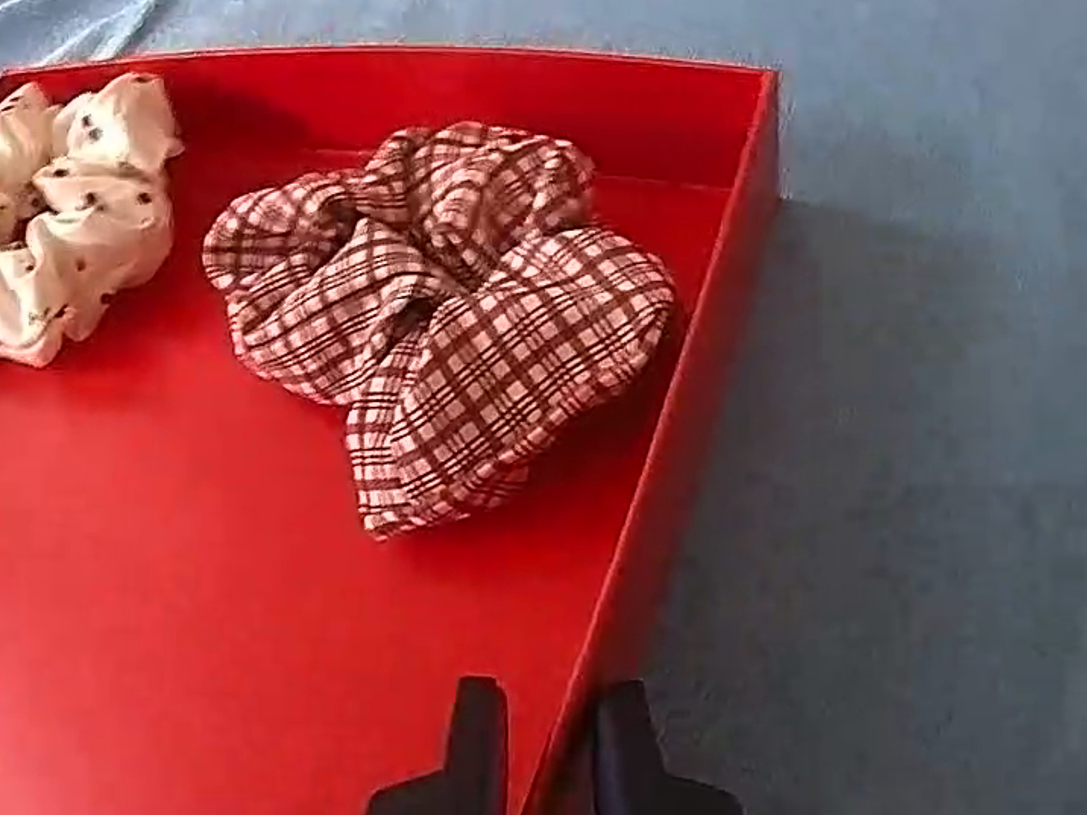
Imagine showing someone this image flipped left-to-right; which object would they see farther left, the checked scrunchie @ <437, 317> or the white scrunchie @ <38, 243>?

The checked scrunchie.

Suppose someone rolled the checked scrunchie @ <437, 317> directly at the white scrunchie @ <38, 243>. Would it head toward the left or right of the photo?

Left.

